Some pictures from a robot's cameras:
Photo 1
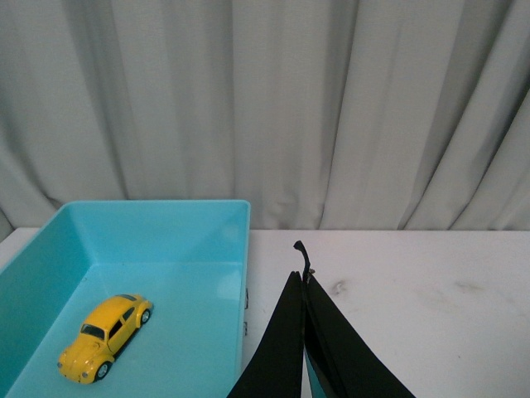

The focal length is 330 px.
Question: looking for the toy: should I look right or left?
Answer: left

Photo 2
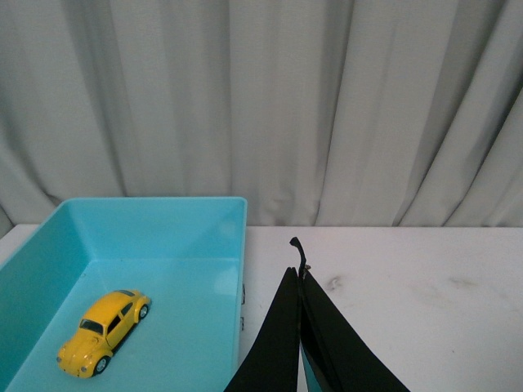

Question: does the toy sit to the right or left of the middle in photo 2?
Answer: left

